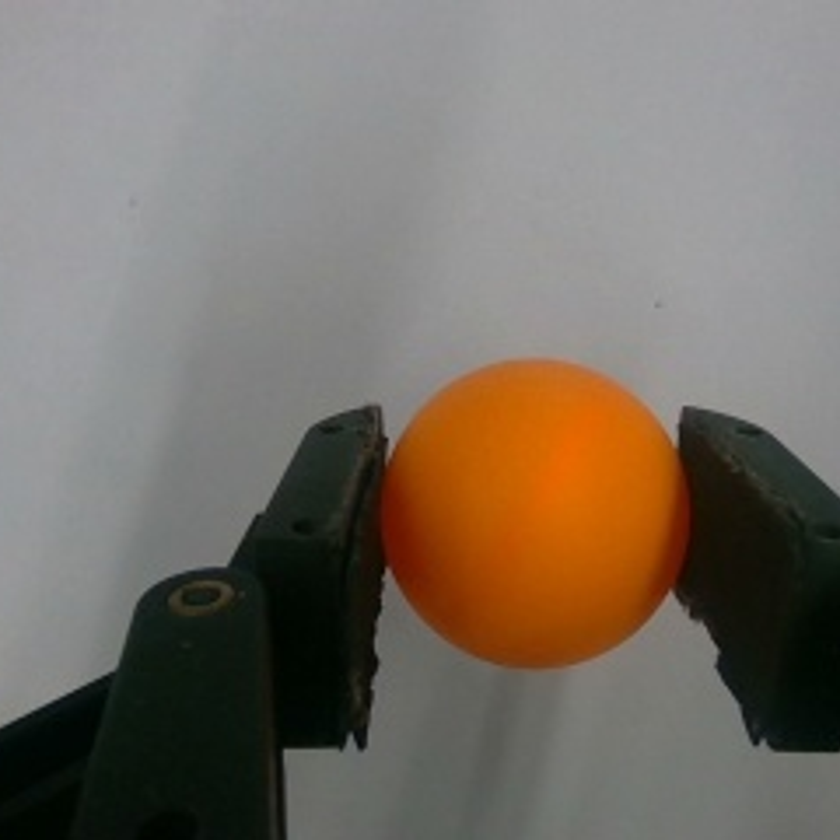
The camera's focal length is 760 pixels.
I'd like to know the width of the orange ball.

3.4cm.

